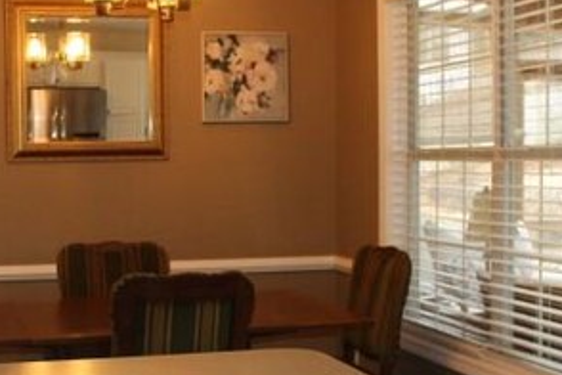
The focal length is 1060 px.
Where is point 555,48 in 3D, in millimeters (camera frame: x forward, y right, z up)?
(3525, 885, 448)

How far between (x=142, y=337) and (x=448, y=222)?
1.70 metres

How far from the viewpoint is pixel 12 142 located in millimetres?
4712

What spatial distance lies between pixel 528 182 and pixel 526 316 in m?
0.46

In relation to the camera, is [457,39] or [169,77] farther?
[169,77]

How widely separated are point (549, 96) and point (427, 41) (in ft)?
3.05

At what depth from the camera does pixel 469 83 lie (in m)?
4.08

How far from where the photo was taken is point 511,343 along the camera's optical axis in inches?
149

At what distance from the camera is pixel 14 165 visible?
4.73 meters

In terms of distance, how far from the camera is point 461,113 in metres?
4.14

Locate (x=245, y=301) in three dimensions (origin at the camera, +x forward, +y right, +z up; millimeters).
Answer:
(3094, -104, -332)

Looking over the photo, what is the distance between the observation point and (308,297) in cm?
415

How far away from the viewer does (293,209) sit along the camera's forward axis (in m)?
5.17

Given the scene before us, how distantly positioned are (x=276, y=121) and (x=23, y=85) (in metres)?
1.21

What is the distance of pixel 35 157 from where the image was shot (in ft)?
15.6

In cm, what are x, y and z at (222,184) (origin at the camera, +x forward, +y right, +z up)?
(504, -28, 1)

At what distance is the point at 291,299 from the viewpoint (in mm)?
4075

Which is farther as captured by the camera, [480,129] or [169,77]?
[169,77]

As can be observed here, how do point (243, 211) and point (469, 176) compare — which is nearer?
point (469, 176)

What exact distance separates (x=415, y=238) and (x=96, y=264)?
1353 millimetres

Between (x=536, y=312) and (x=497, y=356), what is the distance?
0.27 meters
